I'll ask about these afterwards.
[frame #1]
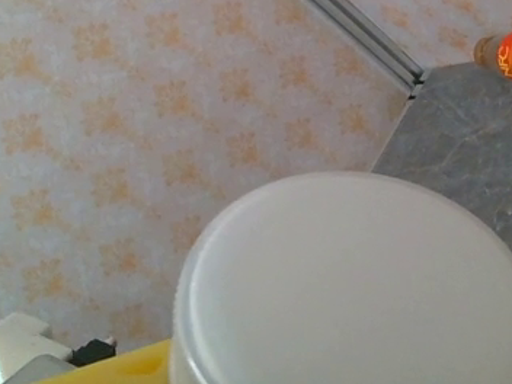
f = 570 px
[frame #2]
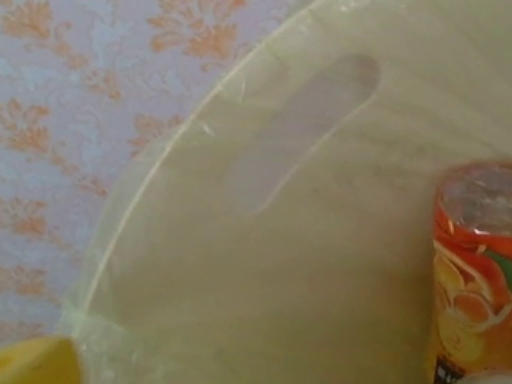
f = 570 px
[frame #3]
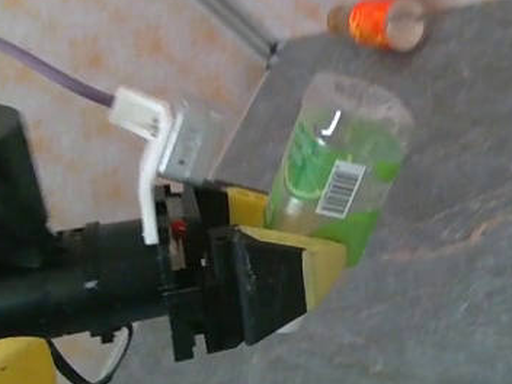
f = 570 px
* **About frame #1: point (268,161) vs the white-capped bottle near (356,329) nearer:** The white-capped bottle near (356,329).
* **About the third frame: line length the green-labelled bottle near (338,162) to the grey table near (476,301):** 8.5 inches.
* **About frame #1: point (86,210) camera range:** 30.5 inches.
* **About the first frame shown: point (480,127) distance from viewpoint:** 25.7 inches.
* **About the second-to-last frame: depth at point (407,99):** 9.8 inches.
